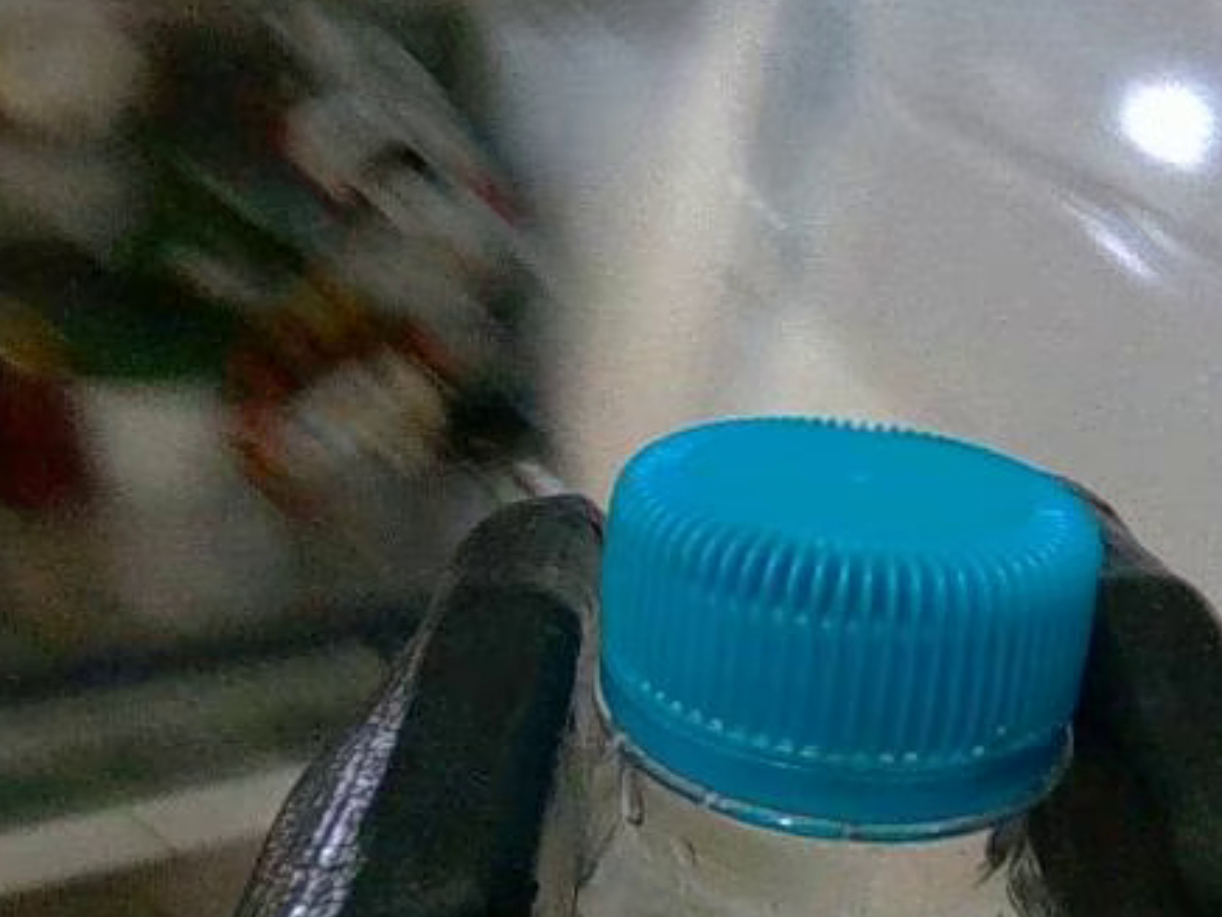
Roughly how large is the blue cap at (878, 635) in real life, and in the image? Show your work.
Actual span: about 2.9 cm
Edges: (604, 599), (1082, 662)
Apparent span = sqrt((1082 - 604)^2 + (662 - 599)^2) = 482 px
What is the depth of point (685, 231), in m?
0.495
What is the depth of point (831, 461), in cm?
7.3
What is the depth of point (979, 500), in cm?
6.9
